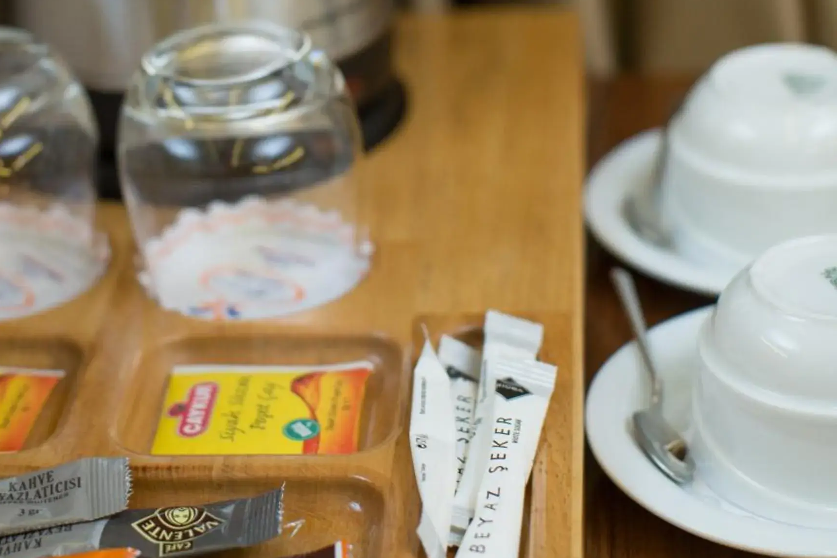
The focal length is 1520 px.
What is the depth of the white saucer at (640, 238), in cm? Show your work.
Edges: (627, 140), (713, 298)
Physical span parallel to the image plane ~ 9.1 cm
Span in pixels = sqrt((713 - 627)**2 + (298 - 140)**2) = 180 px
Depth = focal length * physical span / span in pixels = 1520 * 9.1 / 180 = 76.8 cm
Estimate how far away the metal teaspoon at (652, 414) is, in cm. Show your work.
Edges: (611, 269), (682, 485)
Physical span parallel to the image plane ~ 8.9 cm
Span in pixels = sqrt((682 - 611)**2 + (485 - 269)**2) = 227 px
Depth = focal length * physical span / span in pixels = 1520 * 8.9 / 227 = 59.6 cm
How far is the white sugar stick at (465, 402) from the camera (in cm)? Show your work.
Edges: (458, 338), (458, 484)
Physical span parallel to the image plane ~ 5.9 cm
Span in pixels = 484 - 338 = 146 px
Depth = focal length * physical span / span in pixels = 1520 * 5.9 / 146 = 61.4 cm
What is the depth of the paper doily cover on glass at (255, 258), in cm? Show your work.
Edges: (143, 255), (371, 255)
Physical span parallel to the image plane ~ 10.7 cm
Span in pixels = 371 - 143 = 228 px
Depth = focal length * physical span / span in pixels = 1520 * 10.7 / 228 = 71.3 cm
